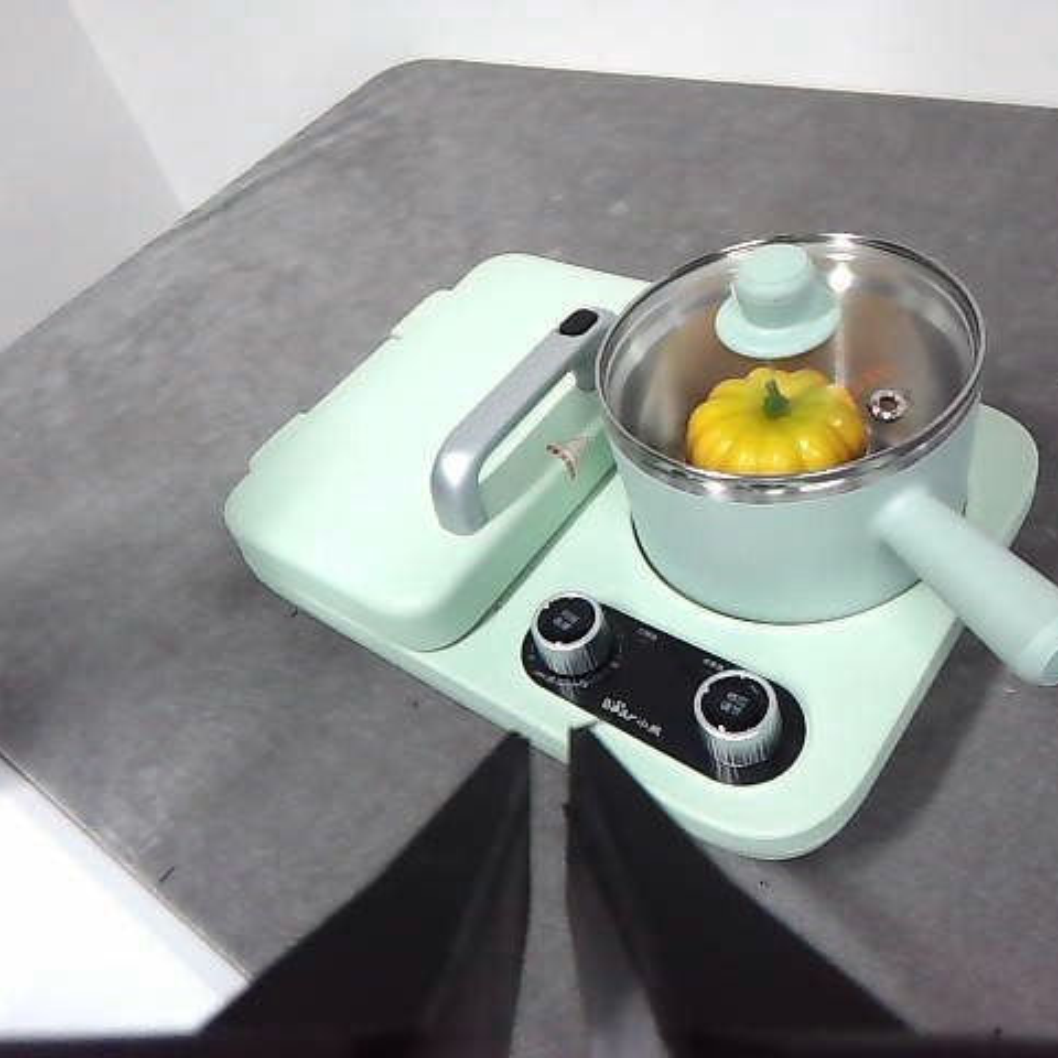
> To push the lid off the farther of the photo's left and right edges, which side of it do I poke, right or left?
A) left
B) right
B
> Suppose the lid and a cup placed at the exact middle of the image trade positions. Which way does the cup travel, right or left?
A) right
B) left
A
